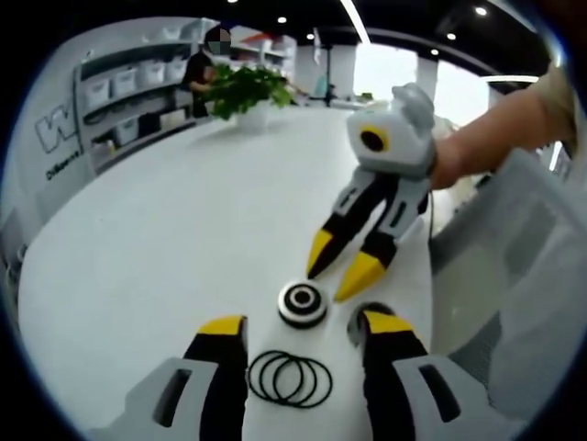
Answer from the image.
Prompt: So how far away from us is the surface at (x=155, y=107) in this picture?
Response: 65.2 inches.

Prompt: does the surface at (x=167, y=111) exceed 200 inches in distance from the camera
Response: No.

Prompt: What depth does the camera see the surface at (x=209, y=231) at?
Response: 9.7 inches.

Prompt: In three-dimensional space, how far apart are the surface at (x=205, y=220) and the surface at (x=316, y=130)?
Response: 24.7 inches.

Prompt: What distance is the surface at (x=420, y=245) from the camera at?
Response: 9.0 inches.

